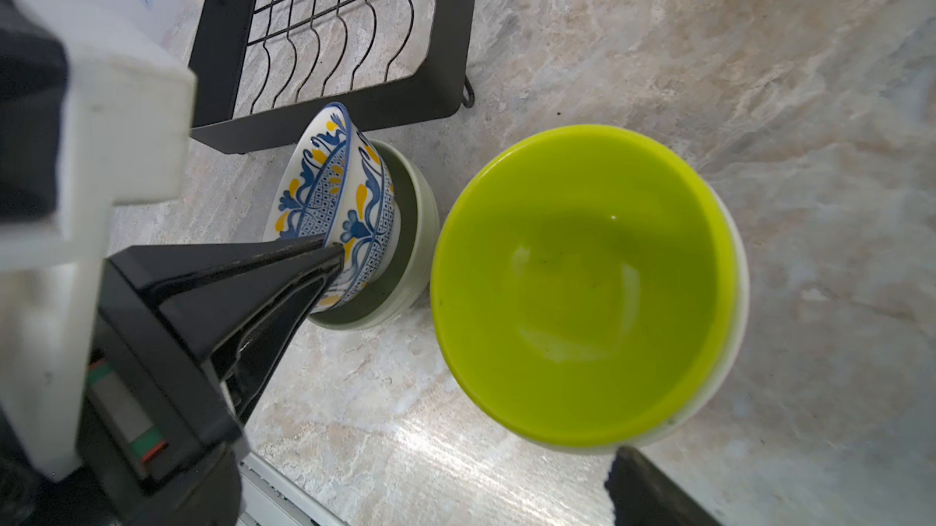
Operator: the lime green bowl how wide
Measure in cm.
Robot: 11.7
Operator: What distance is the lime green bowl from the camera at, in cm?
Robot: 18.6
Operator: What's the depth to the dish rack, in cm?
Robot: 39.7
